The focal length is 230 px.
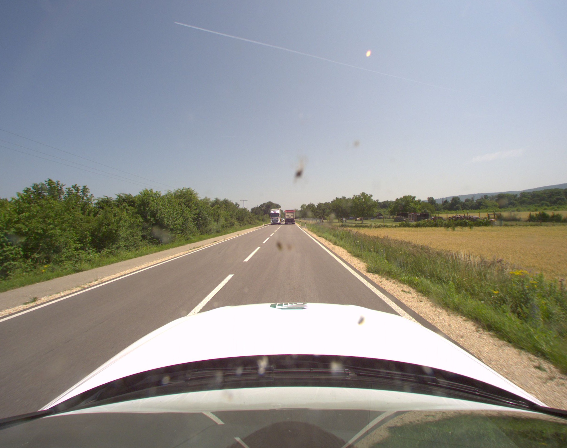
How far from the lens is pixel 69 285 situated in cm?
700

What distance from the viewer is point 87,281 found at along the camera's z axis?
7379 mm

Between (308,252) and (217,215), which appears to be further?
(217,215)

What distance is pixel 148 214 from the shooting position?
15.6m

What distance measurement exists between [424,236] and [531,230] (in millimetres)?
10959

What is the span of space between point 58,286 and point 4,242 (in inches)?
102

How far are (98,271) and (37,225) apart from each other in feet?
8.36

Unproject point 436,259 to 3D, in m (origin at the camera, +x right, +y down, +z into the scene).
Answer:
(3.95, 0.90, 5.82)

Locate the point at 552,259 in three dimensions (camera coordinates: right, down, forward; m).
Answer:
(10.50, 1.36, 8.76)

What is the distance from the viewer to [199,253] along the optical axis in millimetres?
10936

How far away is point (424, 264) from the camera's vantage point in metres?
6.41

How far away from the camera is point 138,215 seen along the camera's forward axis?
14.5 meters

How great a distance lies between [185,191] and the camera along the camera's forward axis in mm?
29695

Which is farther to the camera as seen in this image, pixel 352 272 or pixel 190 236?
pixel 190 236

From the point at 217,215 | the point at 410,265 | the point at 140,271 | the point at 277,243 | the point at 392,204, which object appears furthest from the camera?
the point at 392,204

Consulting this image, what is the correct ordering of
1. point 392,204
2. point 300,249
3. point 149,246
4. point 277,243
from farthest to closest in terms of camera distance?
point 392,204 → point 149,246 → point 277,243 → point 300,249

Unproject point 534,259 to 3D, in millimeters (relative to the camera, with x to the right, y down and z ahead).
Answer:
(9963, 1380, 8949)

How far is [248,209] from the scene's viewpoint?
237ft

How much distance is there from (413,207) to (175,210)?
71.4 metres

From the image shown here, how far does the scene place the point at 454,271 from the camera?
5.61 metres

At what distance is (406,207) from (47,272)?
77558 mm

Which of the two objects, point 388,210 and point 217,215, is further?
point 388,210

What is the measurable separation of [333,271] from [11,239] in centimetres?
1083
